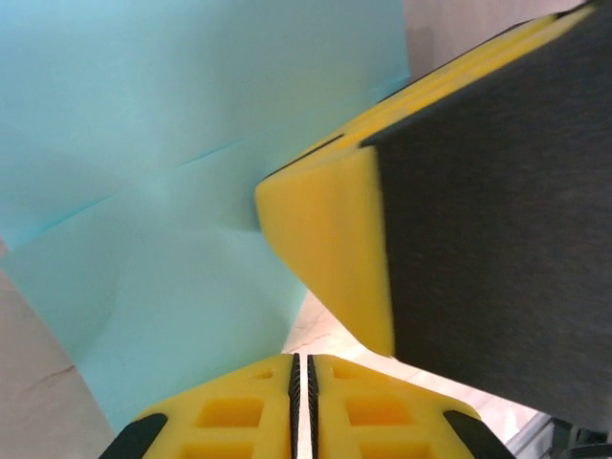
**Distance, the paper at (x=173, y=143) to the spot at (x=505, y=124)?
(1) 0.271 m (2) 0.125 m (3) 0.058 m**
(3) 0.058 m

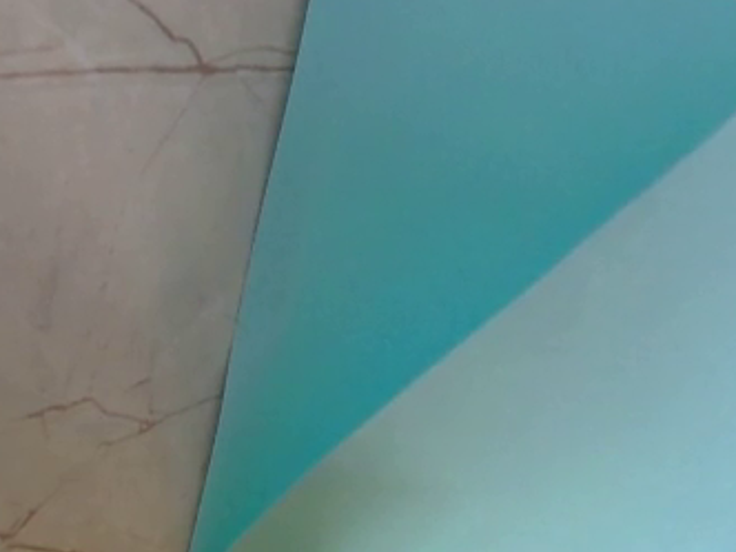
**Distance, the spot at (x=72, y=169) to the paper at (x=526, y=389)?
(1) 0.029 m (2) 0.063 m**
(2) 0.063 m

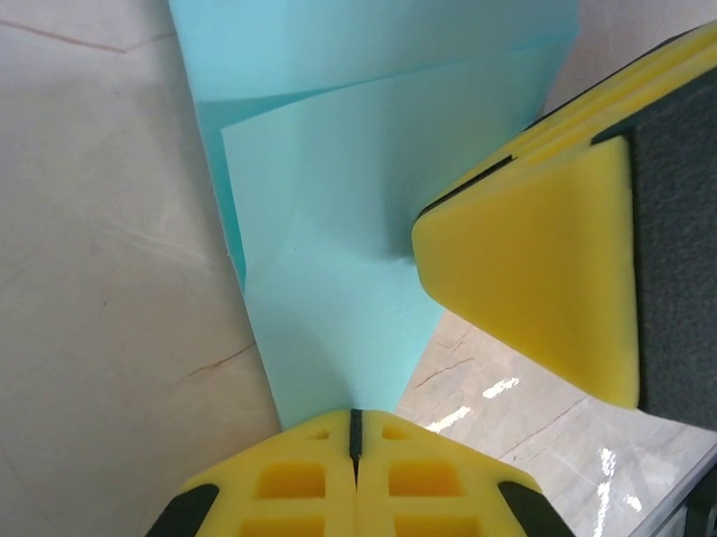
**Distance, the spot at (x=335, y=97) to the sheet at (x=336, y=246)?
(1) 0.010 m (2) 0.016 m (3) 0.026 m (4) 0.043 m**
(3) 0.026 m

